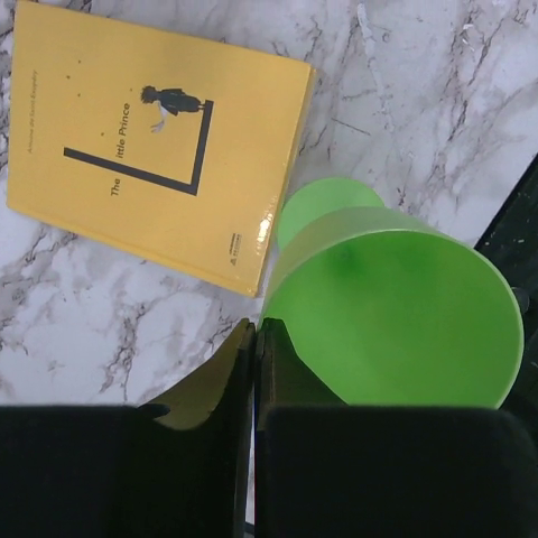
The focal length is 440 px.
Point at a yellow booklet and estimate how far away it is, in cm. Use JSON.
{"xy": [156, 139], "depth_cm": 32.2}
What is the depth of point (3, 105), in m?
0.329
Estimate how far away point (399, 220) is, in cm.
14.2
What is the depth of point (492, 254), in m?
0.366
